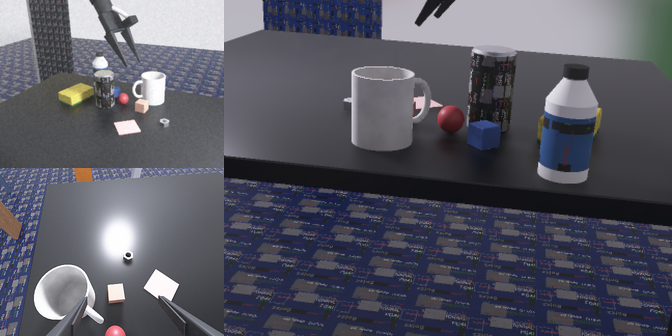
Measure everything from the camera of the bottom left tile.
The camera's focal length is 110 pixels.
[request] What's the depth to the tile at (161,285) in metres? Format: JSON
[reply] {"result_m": 0.274}
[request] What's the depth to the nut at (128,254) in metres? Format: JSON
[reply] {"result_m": 0.317}
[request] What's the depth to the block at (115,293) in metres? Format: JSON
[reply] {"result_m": 0.231}
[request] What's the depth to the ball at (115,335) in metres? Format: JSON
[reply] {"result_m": 0.190}
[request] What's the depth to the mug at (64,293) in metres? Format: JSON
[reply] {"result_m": 0.256}
